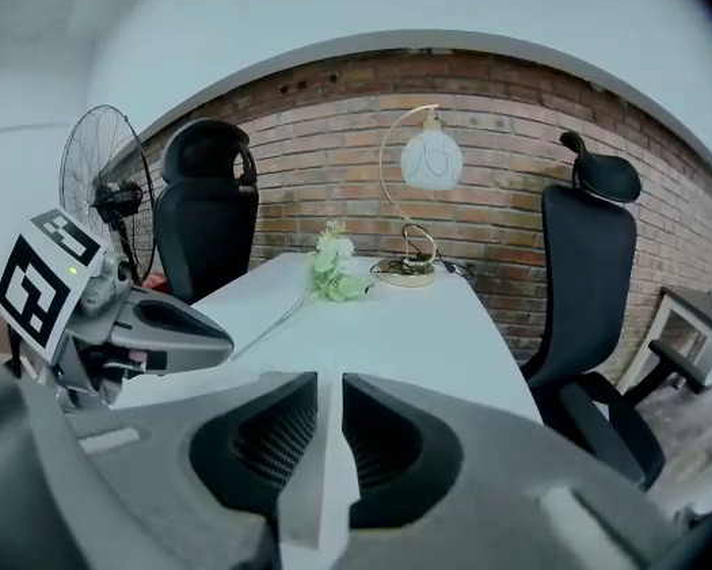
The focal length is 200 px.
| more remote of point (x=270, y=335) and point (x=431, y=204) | Point (x=431, y=204) |
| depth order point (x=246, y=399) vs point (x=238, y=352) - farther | Point (x=238, y=352) |
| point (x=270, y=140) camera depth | 638mm |
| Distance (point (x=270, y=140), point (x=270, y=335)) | 740mm |
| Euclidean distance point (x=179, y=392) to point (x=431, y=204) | 753mm |
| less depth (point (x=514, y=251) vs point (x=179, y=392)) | Point (x=179, y=392) |
